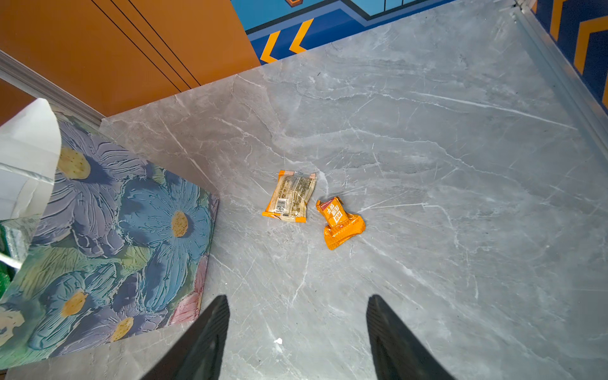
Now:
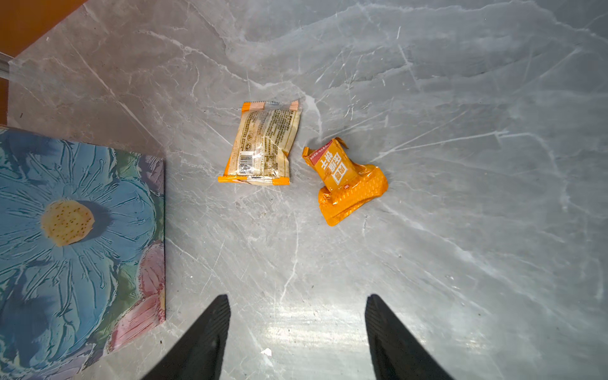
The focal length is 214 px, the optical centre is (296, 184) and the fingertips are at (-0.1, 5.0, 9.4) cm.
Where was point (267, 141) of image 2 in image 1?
[295, 194]
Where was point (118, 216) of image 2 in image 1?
[196, 228]
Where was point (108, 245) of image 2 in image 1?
[189, 245]
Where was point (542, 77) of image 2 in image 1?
[442, 179]
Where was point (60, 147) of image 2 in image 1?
[181, 181]
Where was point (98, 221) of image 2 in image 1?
[189, 228]
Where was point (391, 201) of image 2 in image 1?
[367, 237]
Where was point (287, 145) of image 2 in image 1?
[307, 198]
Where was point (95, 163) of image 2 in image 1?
[192, 194]
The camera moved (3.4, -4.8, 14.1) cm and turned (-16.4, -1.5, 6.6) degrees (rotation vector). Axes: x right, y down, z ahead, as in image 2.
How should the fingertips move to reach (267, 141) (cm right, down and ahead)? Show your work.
Match in image 1: (295, 194)
Lens distortion: small
With the camera's turn undone = (295, 194) rotated by (16.4, 1.5, -6.6) degrees = (298, 132)
Disparity in x = 298 - 267 = 31 px
Pixels from centre = 298 - 296 = 2 px
Depth = (focal length * move right - pixels from centre * move ahead) / disparity = (214 * 3.4 - 2 * 14.1) / 31 = (727.6 - 28.2) / 31 = 699.4 / 31 = 22.6 cm
Right of the camera ~ -3.2 cm
Down from the camera ~ -4.2 cm
Offset = (right, down, depth) - fingertips = (-3.2, -4.2, 22.6) - (-0.1, 5.0, 9.4) = (-3.1, -9.2, 13.2) cm
If I closed now, would that point be between the fingertips? no
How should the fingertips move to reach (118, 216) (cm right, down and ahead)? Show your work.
Match in image 1: (196, 228)
Lens distortion: small
With the camera's turn undone = (196, 228) rotated by (16.4, 1.5, -6.6) degrees = (207, 177)
Disparity in x = 207 - 118 = 89 px
Pixels from centre = 207 - 296 = -89 px
Depth = (focal length * move right - pixels from centre * move ahead) / disparity = (214 * 3.4 - (-89) * 14.1) / 89 = (727.6 - (-1254.9)) / 89 = 1982.5 / 89 = 22.3 cm
Right of the camera ~ -18.7 cm
Down from the camera ~ 3.1 cm
Offset = (right, down, depth) - fingertips = (-18.7, 3.1, 22.3) - (-0.1, 5.0, 9.4) = (-18.6, -1.9, 12.9) cm
If I closed now, would that point be between the fingertips? no
